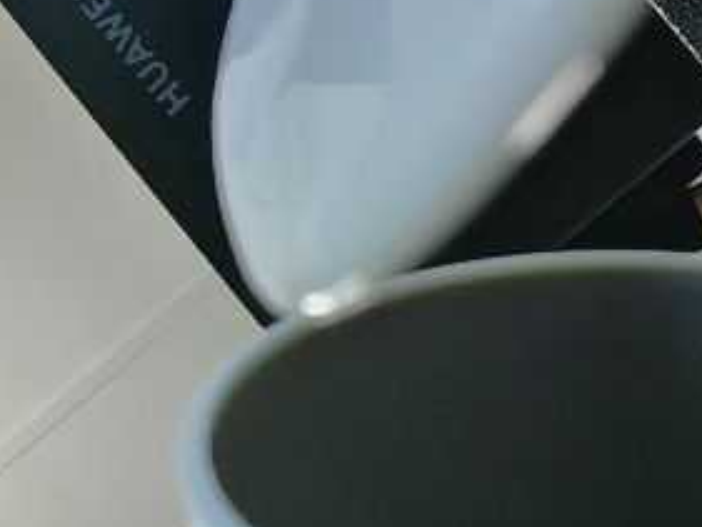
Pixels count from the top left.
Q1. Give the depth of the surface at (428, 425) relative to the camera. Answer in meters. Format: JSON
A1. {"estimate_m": 0.148}

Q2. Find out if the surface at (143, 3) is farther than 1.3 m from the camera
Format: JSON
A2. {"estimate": false}

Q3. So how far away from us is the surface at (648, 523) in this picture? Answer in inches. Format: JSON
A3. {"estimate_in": 5.9}

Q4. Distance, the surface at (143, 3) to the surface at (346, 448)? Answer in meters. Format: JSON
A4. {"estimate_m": 0.681}

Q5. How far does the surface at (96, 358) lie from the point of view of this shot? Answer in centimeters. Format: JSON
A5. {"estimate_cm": 272.6}

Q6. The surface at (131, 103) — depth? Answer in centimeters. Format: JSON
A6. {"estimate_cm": 77.4}

